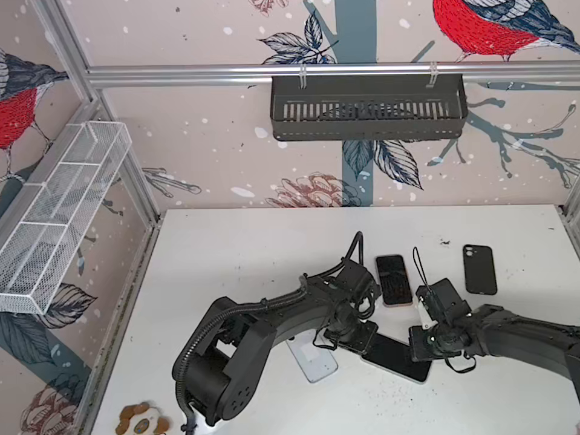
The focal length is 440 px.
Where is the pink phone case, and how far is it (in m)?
(396, 285), 1.085 m
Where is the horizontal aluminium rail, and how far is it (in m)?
(372, 71), 0.972 m
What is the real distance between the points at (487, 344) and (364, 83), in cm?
59.6
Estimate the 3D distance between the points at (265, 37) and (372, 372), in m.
0.740
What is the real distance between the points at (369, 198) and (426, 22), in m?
0.483
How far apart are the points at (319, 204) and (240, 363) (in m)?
0.784
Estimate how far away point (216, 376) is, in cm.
52.8
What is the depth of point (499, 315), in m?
0.689
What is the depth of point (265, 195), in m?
1.238
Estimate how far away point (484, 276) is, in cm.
108.9
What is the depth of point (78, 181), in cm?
87.5
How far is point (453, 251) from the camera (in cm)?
114.8
